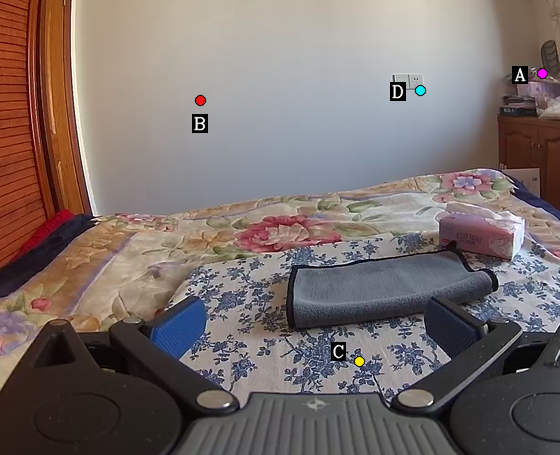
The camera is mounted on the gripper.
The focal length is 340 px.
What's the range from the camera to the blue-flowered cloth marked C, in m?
0.35 m.
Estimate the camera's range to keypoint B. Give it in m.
1.76 m.
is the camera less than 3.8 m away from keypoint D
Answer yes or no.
Yes.
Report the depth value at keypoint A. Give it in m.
1.30 m.
